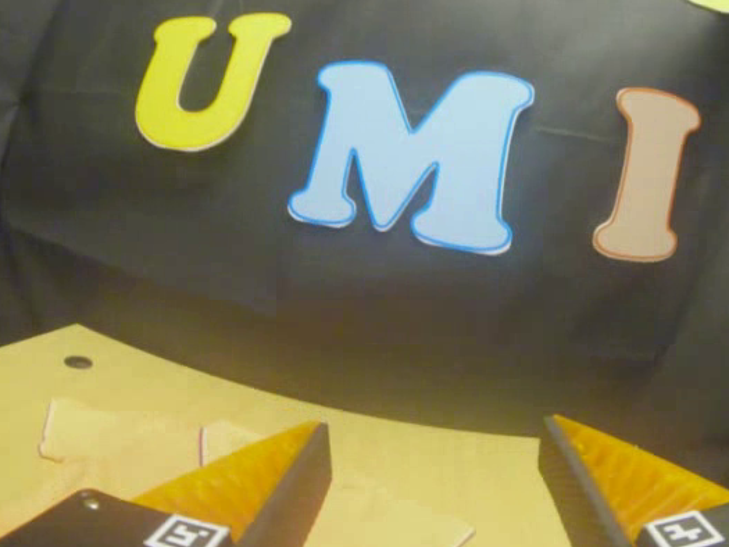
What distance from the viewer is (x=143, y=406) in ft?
1.992

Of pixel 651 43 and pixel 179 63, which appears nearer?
pixel 651 43

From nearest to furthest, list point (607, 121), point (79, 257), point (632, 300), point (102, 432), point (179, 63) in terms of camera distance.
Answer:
point (102, 432) < point (607, 121) < point (632, 300) < point (179, 63) < point (79, 257)

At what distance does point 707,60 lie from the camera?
0.505 meters

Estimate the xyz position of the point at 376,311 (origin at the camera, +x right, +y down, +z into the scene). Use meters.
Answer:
(0.019, 0.068, 0.697)

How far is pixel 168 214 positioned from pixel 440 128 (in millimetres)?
495

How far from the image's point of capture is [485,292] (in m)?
0.656

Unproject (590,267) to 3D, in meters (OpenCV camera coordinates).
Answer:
(0.344, -0.006, 0.617)

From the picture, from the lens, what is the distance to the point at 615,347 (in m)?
0.649

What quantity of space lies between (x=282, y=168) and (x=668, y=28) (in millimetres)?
727

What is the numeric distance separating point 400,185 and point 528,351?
364mm

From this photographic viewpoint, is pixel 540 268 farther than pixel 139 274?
No

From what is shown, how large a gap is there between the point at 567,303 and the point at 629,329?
0.134 meters

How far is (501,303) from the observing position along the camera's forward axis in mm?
656

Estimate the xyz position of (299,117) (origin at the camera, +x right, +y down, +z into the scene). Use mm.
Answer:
(-112, -282, 673)

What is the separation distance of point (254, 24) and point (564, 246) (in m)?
0.697

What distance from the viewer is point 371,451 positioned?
24.28 inches

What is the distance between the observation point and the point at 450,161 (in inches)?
24.49

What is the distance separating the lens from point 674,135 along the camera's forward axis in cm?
53.7

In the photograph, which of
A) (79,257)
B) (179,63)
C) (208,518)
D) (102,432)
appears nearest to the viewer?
(208,518)

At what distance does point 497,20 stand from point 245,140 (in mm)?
478

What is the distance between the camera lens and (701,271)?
1.899ft

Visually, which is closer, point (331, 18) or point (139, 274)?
point (331, 18)
